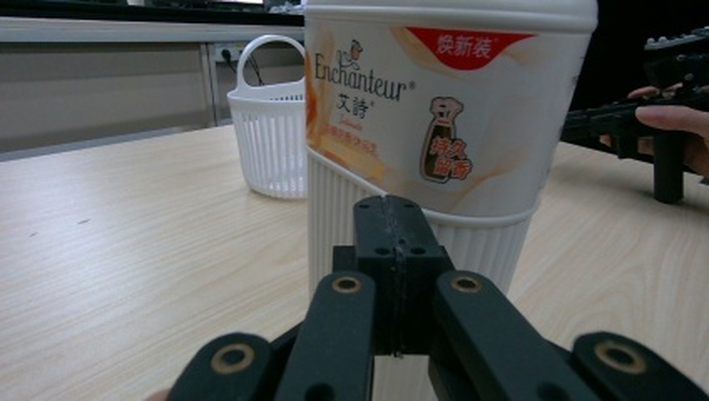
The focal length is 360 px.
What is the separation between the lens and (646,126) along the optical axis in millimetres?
353

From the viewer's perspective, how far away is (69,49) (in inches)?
49.87

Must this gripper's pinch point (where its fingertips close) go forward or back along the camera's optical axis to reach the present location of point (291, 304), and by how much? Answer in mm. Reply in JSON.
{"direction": "forward", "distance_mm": 119}

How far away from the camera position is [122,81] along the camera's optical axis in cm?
141.5

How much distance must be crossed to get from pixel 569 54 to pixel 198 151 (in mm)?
470

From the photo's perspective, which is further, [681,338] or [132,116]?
[132,116]

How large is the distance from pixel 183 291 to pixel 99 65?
1499 millimetres

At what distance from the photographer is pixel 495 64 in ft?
0.296

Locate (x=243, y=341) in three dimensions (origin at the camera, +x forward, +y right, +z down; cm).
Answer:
(6.1, -1.9, 2.4)

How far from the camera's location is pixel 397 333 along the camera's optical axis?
0.275ft

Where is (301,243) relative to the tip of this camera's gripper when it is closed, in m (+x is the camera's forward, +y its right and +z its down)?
(0.181, -0.052, 0.027)

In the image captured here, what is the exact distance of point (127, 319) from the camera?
0.214 m

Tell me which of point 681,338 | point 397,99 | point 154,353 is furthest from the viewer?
point 681,338

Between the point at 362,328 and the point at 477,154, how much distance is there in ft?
0.238

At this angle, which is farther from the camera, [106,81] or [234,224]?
[106,81]

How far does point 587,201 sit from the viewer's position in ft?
1.284

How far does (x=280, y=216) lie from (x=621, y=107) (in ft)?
1.221

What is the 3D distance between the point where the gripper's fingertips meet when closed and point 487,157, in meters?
0.039

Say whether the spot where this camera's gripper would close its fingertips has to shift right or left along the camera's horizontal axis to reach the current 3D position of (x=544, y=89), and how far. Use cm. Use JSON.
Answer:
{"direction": "right", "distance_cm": 4.8}

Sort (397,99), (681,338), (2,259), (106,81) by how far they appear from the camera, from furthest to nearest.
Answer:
1. (106,81)
2. (2,259)
3. (681,338)
4. (397,99)

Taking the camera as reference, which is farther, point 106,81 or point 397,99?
point 106,81

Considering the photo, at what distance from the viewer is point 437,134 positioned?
96mm

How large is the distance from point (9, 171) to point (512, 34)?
530mm

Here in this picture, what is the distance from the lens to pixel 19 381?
0.177 m

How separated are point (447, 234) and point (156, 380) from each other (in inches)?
6.45

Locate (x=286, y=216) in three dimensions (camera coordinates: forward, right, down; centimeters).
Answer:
(33.2, -6.2, 1.4)

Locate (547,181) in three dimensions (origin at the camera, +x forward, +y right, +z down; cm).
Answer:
(43.9, 23.4, -2.4)
